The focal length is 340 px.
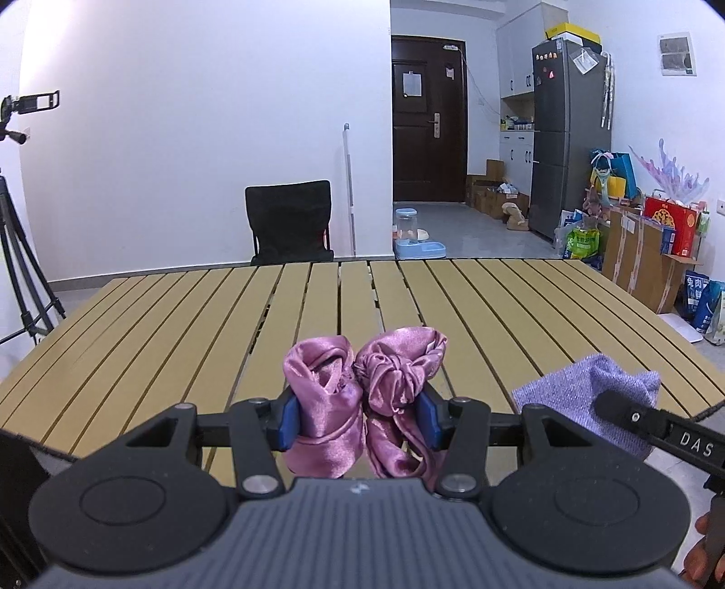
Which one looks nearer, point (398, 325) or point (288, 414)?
point (288, 414)

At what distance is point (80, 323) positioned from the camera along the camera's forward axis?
1.599 ft

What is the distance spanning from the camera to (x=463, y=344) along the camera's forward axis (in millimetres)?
422

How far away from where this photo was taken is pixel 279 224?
1342 millimetres

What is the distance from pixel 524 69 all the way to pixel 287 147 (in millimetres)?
2902

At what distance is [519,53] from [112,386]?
420.0 cm

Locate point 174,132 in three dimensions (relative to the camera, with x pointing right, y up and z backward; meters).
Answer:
(-1.053, 0.961, -1.522)

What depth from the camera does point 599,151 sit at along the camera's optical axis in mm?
1952

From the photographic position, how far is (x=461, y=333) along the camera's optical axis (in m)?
0.446

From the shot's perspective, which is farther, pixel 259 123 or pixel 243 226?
pixel 243 226

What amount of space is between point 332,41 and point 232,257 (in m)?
1.341

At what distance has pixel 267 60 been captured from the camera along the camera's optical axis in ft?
4.599

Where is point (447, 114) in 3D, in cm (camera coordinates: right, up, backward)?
(103.2, 226.8, -352.0)

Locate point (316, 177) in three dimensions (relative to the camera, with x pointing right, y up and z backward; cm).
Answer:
(-23.9, 67.1, -170.7)

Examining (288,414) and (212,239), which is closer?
(288,414)

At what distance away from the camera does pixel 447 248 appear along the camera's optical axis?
240.9 cm

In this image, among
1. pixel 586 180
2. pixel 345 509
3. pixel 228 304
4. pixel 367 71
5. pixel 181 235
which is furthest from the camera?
pixel 586 180

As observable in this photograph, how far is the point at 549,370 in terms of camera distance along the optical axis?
359mm

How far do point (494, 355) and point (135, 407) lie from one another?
43.6 centimetres

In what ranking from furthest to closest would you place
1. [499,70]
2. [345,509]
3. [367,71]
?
[499,70] > [367,71] > [345,509]

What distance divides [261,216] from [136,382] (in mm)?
1081

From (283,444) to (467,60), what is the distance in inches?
177.71

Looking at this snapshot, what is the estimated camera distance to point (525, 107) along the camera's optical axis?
3094 mm
